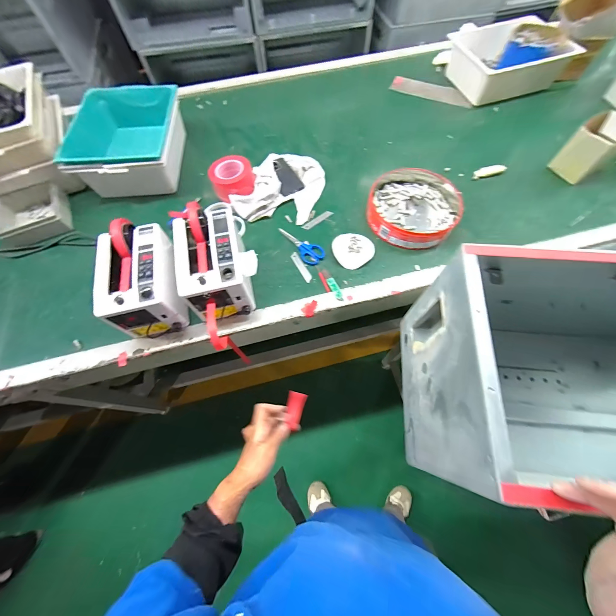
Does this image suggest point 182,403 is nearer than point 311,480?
No

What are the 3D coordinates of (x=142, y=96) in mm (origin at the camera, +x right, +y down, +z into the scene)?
(-530, -677, 864)

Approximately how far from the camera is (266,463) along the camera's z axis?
0.412m

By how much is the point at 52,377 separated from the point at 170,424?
0.822m

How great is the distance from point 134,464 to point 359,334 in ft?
3.962

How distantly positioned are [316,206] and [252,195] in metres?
0.192

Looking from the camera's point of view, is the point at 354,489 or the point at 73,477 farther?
the point at 73,477

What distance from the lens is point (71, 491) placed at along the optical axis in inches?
47.90

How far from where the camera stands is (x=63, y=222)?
0.777 metres

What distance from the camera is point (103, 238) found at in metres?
0.595

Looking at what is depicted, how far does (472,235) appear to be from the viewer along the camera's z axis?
2.441ft

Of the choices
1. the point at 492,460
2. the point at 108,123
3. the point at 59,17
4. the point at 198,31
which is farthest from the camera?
the point at 198,31

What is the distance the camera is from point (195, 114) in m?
1.003

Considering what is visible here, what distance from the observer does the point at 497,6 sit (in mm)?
1171

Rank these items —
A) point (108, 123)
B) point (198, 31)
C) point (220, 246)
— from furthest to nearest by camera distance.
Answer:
point (198, 31), point (108, 123), point (220, 246)

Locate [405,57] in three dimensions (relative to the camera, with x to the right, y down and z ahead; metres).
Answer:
(0.394, -1.008, 1.085)

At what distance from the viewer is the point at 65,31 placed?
41.17 inches

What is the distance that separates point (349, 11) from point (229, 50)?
1.876 ft

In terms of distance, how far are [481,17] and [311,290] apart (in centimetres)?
151.6

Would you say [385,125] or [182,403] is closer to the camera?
[385,125]

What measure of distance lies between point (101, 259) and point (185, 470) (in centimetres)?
117.5

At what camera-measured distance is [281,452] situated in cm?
115.7

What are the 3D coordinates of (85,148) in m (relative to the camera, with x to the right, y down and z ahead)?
(-0.682, -0.488, 0.825)
